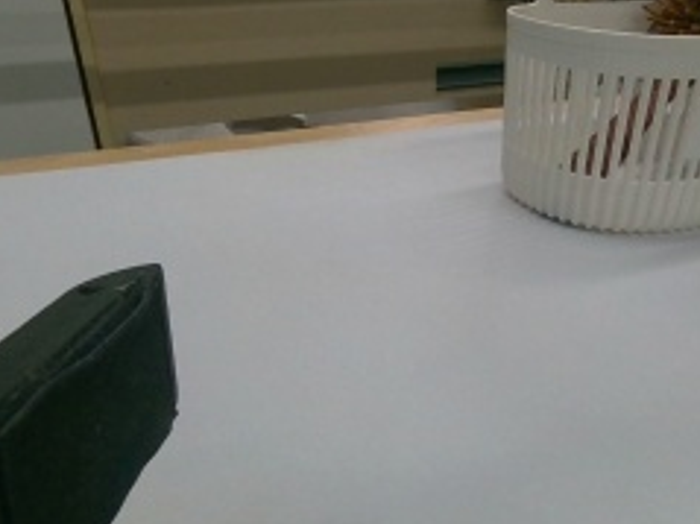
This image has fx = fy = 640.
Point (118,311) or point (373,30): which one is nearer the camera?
point (118,311)

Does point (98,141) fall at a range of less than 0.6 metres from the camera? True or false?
False

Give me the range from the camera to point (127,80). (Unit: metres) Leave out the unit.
1.37

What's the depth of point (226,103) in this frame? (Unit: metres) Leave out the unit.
1.46

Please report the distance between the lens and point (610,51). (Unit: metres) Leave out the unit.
0.28

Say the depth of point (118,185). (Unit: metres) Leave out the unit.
0.40

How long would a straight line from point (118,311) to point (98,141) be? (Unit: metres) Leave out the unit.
1.43

